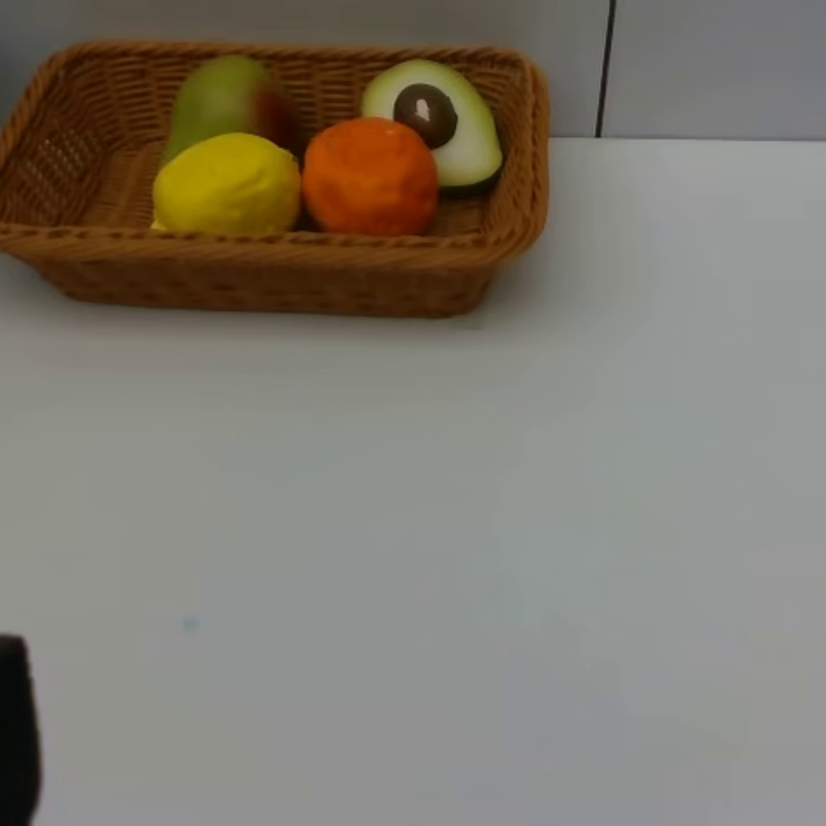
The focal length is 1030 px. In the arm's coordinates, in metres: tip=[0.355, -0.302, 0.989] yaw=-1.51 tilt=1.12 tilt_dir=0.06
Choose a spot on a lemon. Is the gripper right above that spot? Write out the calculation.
Lemon: at (226, 188)
Where the gripper would land: below the picture
Gap right in the picture ≈ -0.099 m
Gap up in the picture ≈ 0.383 m
Picture right, in the arm's axes = (cos(yaw), sin(yaw)) = (cos(-1.51), sin(-1.51)) = (0.061, -0.998)
Picture up, in the arm's axes = (-sin(yaw), cos(yaw)) = (0.998, 0.061)
Move = gap right * picture right + gap up * picture up = -0.099 * (0.061, -0.998) + 0.383 * (0.998, 0.061) = (0.376, 0.122) m
Goal = tip + move = (0.355, -0.302) + (0.376, 0.122) = (0.731, -0.180) m
Distance to move = sqrt(0.376^2 + 0.122^2) = 0.395 m
Lined up (within 0.02 m)? 0.395 >= 0.02, so no
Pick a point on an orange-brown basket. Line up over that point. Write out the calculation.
Orange-brown basket: at (265, 276)
Where the gripper would land: below the picture
Gap right in the picture ≈ -0.080 m
Gap up in the picture ≈ 0.350 m
Picture right, in the arm's axes = (cos(yaw), sin(yaw)) = (cos(-1.51), sin(-1.51)) = (0.061, -0.998)
Picture up, in the arm's axes = (-sin(yaw), cos(yaw)) = (0.998, 0.061)
Move = gap right * picture right + gap up * picture up = -0.080 * (0.061, -0.998) + 0.350 * (0.998, 0.061) = (0.344, 0.101) m
Goal = tip + move = (0.355, -0.302) + (0.344, 0.101) = (0.699, -0.201) m
Distance to move = sqrt(0.344^2 + 0.101^2) = 0.359 m
Lined up already (within 0.02 m)? 0.359 >= 0.02, so no
